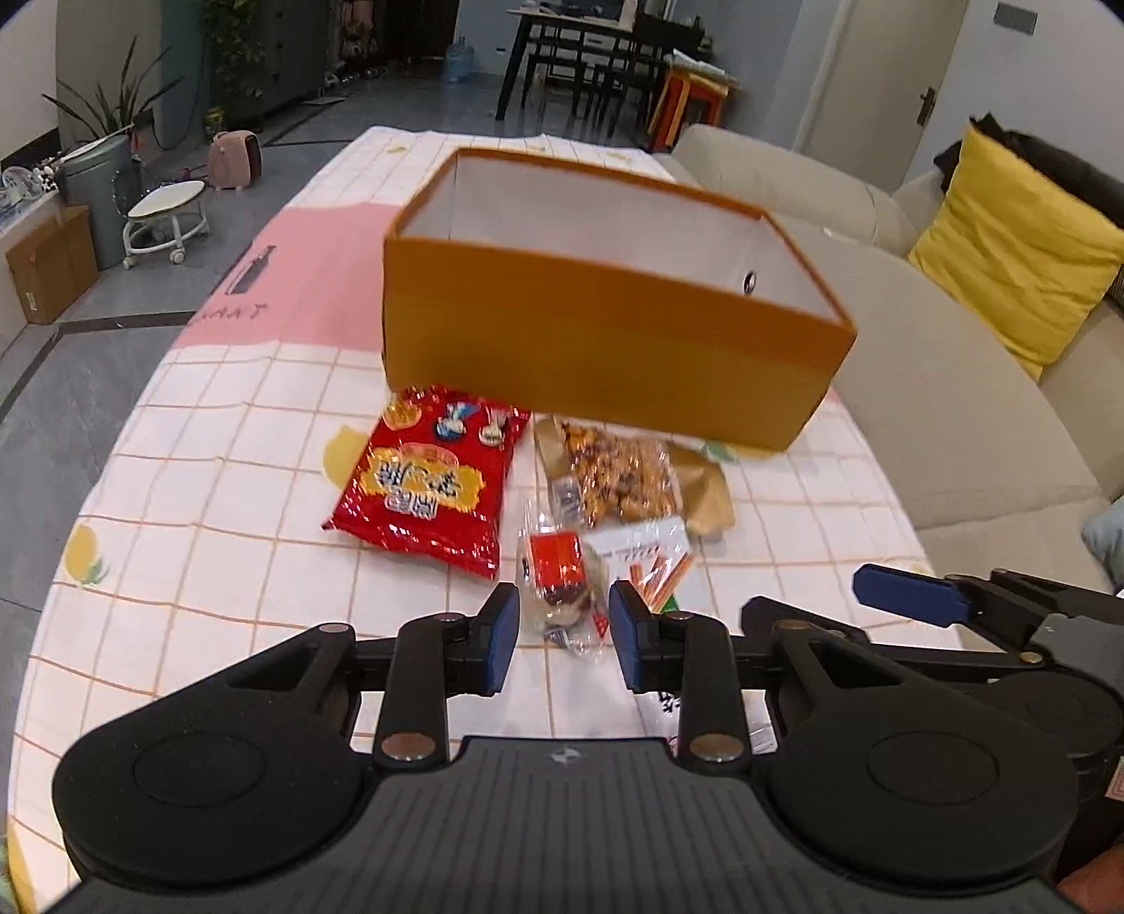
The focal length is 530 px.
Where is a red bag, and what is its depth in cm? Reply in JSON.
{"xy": [423, 490], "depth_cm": 26.1}
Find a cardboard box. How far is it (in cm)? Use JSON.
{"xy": [540, 283], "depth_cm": 27.5}
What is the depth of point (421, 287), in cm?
27.6
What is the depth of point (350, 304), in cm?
39.6
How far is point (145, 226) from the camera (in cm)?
107.8
